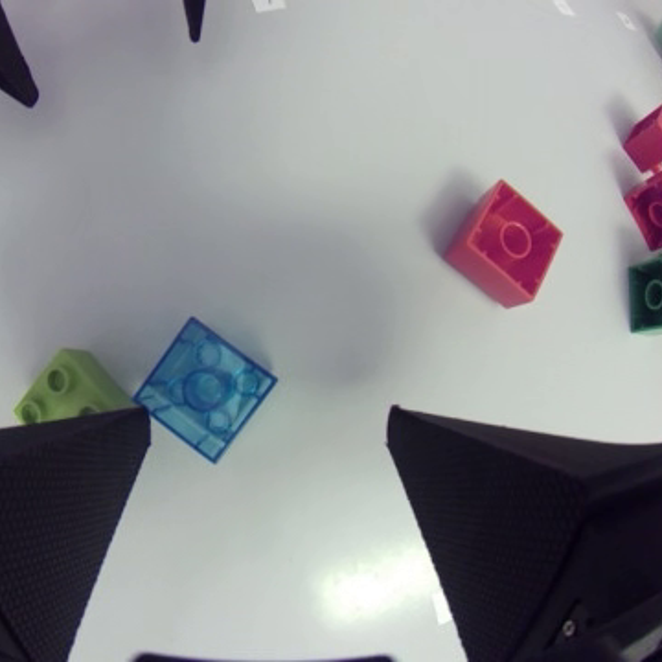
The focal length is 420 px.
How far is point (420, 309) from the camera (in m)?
0.143
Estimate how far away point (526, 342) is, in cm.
14.1
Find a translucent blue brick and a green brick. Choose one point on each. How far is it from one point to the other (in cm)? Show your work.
Translucent blue brick: pixel (206, 387), depth ≈ 11.9 cm
Green brick: pixel (76, 388), depth ≈ 12.2 cm
Gap in the image plane ≈ 4.4 cm
Depth gap = 12.2 - 11.9 = 0.3 cm
Straight-line distance = sqrt(gap in the image plane^2 + depth gap^2) = sqrt(4.4^2 + 0.3^2) = 4.4 cm
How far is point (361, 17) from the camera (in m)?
0.163
